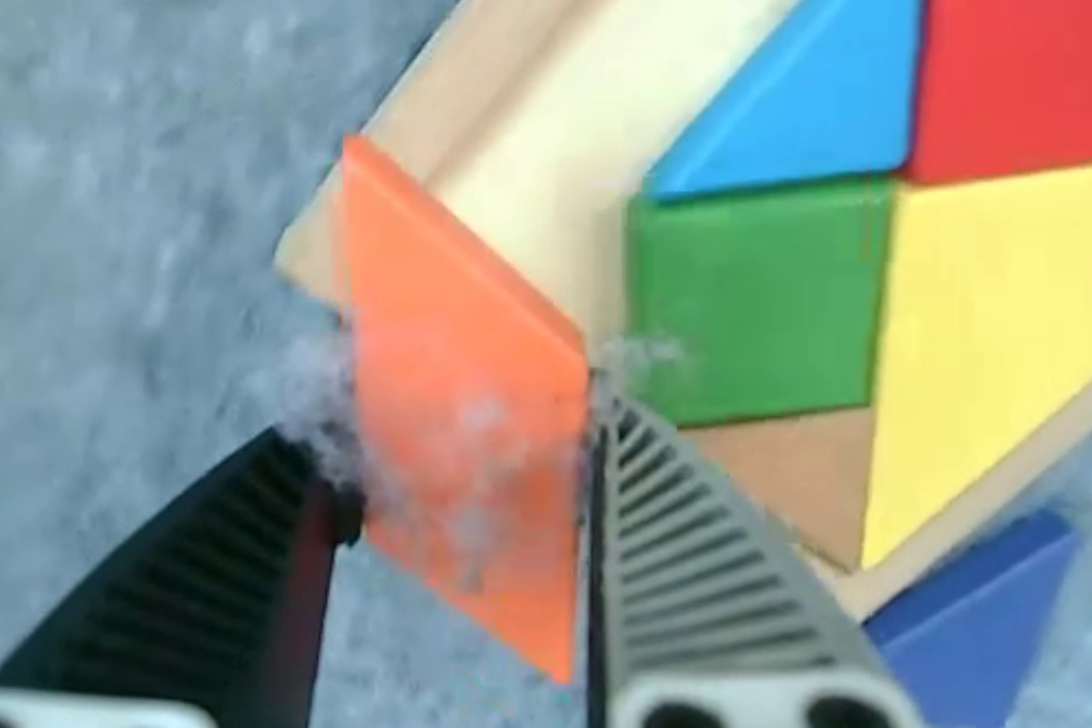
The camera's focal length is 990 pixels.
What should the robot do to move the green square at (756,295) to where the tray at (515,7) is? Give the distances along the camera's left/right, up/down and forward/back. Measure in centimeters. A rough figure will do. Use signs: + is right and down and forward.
-3, -4, -2
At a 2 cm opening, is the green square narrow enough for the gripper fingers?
no
